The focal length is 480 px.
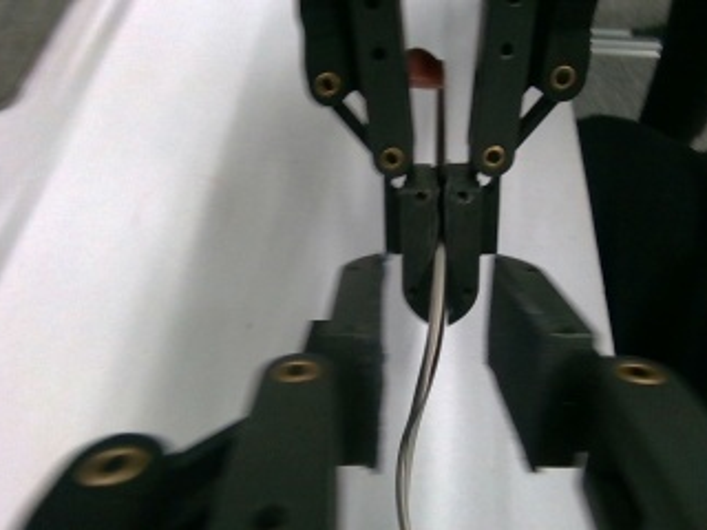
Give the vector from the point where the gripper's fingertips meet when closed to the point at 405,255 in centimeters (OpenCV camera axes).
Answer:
(-0.7, -1.0, 0.0)

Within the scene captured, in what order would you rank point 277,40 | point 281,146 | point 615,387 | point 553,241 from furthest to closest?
point 277,40, point 281,146, point 553,241, point 615,387

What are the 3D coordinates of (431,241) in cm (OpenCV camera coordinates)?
(1.8, -0.5, 10.9)

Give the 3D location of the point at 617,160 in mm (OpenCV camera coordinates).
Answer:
(159, -63, 274)

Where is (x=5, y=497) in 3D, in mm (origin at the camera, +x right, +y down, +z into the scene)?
(-109, 74, 161)

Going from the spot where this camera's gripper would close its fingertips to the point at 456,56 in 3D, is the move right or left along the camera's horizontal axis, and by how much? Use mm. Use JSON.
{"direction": "right", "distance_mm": 32}

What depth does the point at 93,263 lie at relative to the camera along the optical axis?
19.9 centimetres

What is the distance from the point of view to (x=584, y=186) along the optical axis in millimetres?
196

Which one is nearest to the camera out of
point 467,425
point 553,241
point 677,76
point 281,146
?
point 467,425

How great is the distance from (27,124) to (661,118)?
0.441 meters

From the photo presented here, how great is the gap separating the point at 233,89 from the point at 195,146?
0.038m

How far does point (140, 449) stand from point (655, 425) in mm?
65

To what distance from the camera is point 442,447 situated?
15.5 cm

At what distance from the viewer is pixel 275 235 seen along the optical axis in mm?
198

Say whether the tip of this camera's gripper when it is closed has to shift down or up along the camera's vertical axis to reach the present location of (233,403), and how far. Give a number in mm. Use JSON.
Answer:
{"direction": "down", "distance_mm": 40}

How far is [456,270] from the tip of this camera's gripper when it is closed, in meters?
0.008

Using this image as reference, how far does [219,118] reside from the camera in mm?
231

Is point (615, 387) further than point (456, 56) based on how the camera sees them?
No

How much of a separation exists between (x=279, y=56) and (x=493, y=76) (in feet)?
0.559

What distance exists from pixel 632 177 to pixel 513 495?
207 mm

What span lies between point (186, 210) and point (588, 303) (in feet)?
0.542

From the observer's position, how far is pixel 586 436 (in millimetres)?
72

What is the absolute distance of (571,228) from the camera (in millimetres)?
187

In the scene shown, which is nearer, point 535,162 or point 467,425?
point 467,425

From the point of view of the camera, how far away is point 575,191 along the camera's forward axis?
0.196 meters

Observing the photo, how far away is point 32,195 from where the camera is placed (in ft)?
0.714
